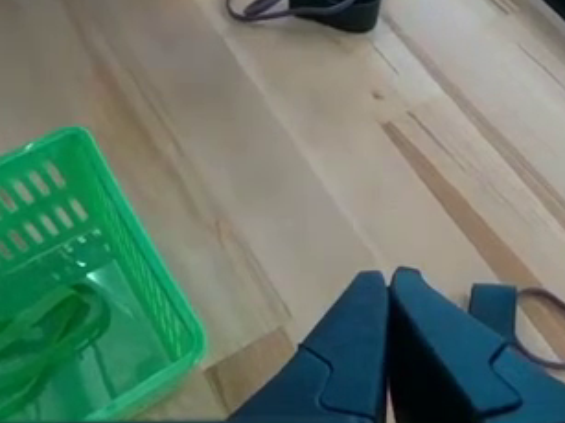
* **the spot at pixel [396, 315] z distance from camera:** 8 centimetres
* **the spot at pixel [238, 194] distance from viewpoint:** 29 centimetres
* **the spot at pixel [157, 315] camera distance:** 26 centimetres
